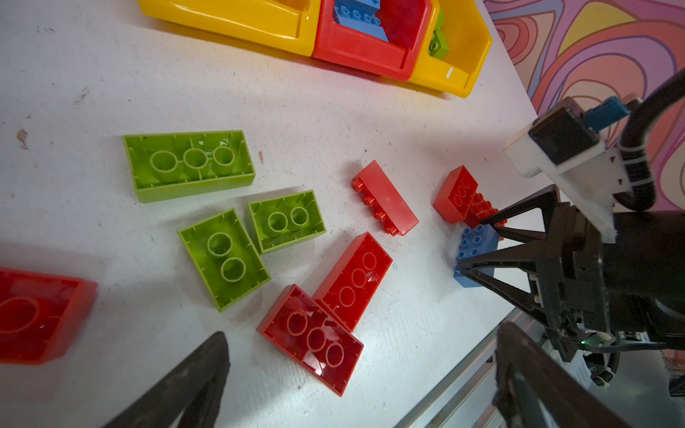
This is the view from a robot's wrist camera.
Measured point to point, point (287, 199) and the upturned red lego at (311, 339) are 88 mm apart.
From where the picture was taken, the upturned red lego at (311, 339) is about 154 mm away.
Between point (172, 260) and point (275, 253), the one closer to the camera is point (172, 260).
